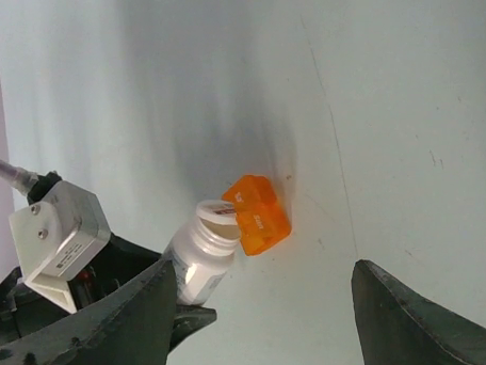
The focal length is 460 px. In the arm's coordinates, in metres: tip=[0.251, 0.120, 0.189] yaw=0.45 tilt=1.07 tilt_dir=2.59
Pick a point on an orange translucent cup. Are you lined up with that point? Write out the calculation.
Orange translucent cup: pixel (263, 223)
Where the gripper would land, going straight down: (468, 234)
Offset right in the picture: about -0.145 m
Offset up in the picture: about 0.001 m
Picture right, in the arm's axes = (cos(yaw), sin(yaw)) = (cos(0.45), sin(0.45)) = (0.900, 0.435)
Picture up, in the arm's axes = (-sin(yaw), cos(yaw)) = (-0.435, 0.900)
Move = offset right * picture right + offset up * picture up = -0.145 * (0.900, 0.435) + 0.001 * (-0.435, 0.900) = (-0.131, -0.062) m
Goal = tip + move = (0.251, 0.120) + (-0.131, -0.062) = (0.120, 0.058) m
Distance to move = sqrt((-0.131)^2 + (-0.062)^2) = 0.145 m
Lined up (within 0.02 m)? 0.145 >= 0.02, so no
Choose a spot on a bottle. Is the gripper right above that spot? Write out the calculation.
Bottle: pixel (207, 237)
Where the gripper would land, going straight down: (468, 234)
Offset right in the picture: about -0.155 m
Offset up in the picture: about -0.007 m
Picture right, in the arm's axes = (cos(yaw), sin(yaw)) = (cos(0.45), sin(0.45)) = (0.900, 0.435)
Picture up, in the arm's axes = (-sin(yaw), cos(yaw)) = (-0.435, 0.900)
Move = offset right * picture right + offset up * picture up = -0.155 * (0.900, 0.435) + (-0.007) * (-0.435, 0.900) = (-0.136, -0.074) m
Goal = tip + move = (0.251, 0.120) + (-0.136, -0.074) = (0.115, 0.046) m
Distance to move = sqrt((-0.136)^2 + (-0.074)^2) = 0.155 m
Lined up (within 0.02 m)? 0.155 >= 0.02, so no
